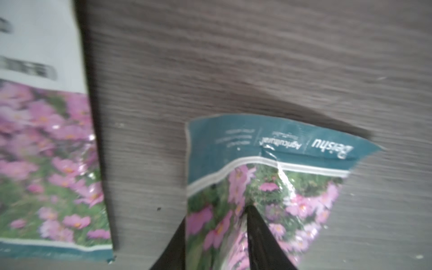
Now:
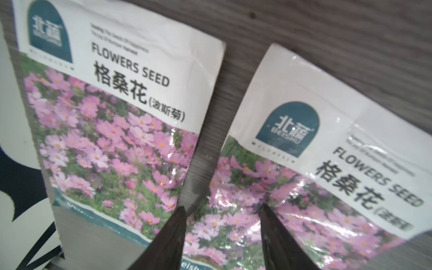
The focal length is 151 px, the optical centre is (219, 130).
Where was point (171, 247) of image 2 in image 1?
on the gripper
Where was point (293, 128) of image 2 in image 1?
moved
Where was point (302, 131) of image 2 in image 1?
moved
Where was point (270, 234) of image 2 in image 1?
on the gripper
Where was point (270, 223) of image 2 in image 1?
on the gripper
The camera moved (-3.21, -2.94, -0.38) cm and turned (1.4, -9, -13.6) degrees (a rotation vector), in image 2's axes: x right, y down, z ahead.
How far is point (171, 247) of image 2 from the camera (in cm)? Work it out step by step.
Match in image 1: it moves with the camera, so can't triangulate
Estimated depth ~ 7.2 cm
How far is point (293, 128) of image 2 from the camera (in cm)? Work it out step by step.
Match in image 1: it moved, so can't triangulate
Estimated depth ~ 6.3 cm
